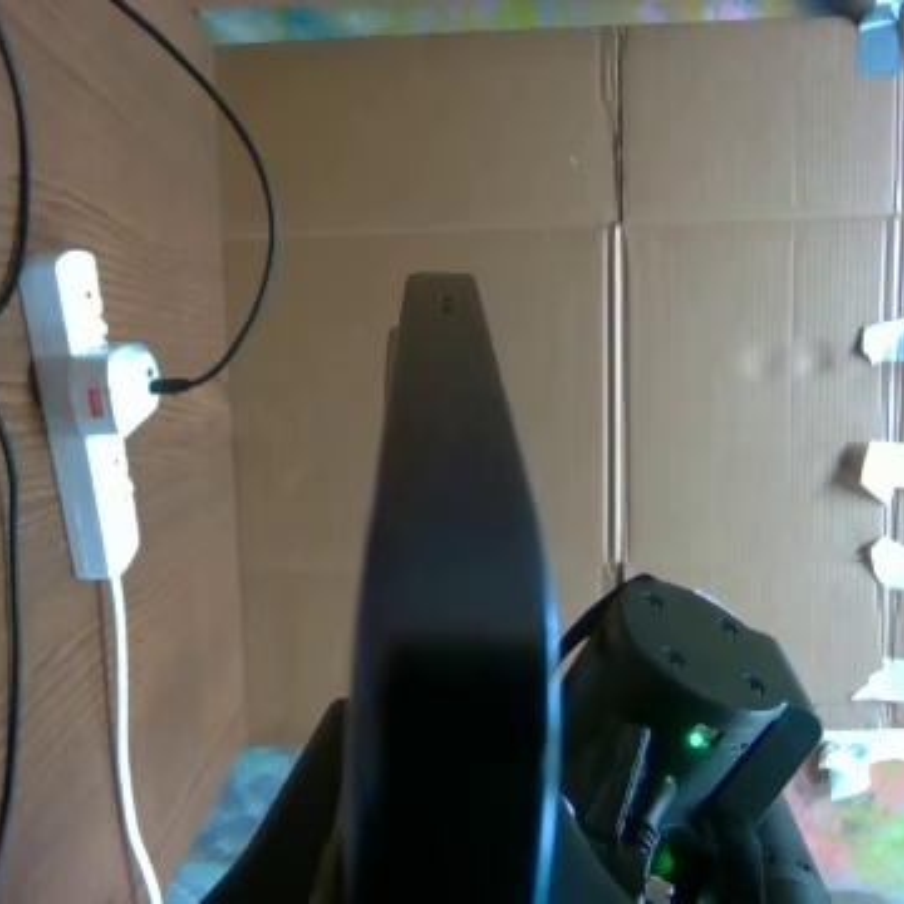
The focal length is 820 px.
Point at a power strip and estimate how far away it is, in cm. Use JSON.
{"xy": [96, 375], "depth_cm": 46.4}
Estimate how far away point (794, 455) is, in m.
0.91
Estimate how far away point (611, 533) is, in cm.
92.7
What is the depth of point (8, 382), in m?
0.45
